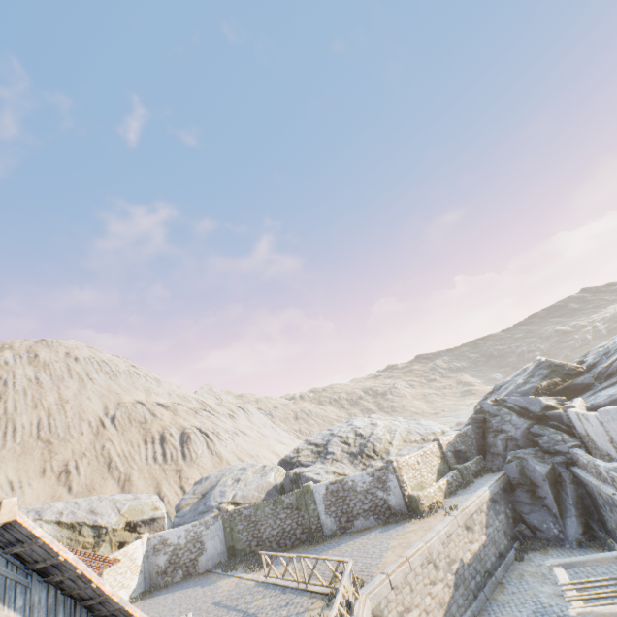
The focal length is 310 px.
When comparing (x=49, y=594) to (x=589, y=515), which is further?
(x=589, y=515)

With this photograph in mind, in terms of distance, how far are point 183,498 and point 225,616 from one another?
53.6 ft

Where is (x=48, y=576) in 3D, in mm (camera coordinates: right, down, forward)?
(-4715, 4880, 5626)

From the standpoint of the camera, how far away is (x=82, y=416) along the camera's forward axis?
54.6 m

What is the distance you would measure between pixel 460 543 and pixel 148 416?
57.6m

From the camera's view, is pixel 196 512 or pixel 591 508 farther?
pixel 196 512

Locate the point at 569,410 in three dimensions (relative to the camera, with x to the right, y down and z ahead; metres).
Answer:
(15.49, 6.10, 18.40)

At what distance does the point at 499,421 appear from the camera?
23430mm

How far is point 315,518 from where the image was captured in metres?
20.1

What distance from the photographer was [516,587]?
14.9 m

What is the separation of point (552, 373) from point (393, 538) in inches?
865

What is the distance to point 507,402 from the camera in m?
24.5

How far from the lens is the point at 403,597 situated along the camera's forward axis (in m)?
12.3

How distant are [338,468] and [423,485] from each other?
7.30 metres

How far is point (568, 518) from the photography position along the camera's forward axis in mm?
17316

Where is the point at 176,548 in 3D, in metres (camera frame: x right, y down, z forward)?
(-9.12, 16.54, 21.31)

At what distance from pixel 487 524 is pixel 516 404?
9823mm

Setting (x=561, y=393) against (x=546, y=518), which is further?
(x=561, y=393)

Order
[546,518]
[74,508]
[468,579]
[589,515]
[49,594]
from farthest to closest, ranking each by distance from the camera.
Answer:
[74,508], [546,518], [589,515], [468,579], [49,594]

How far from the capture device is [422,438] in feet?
99.7

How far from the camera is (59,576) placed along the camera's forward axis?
5576 mm

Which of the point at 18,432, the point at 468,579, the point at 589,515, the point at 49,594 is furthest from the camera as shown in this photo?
the point at 18,432

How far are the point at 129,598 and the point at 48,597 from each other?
770 inches
